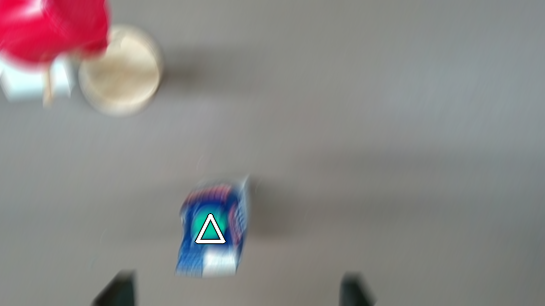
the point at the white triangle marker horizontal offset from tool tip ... 4 cm left.
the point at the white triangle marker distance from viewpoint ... 38 cm.
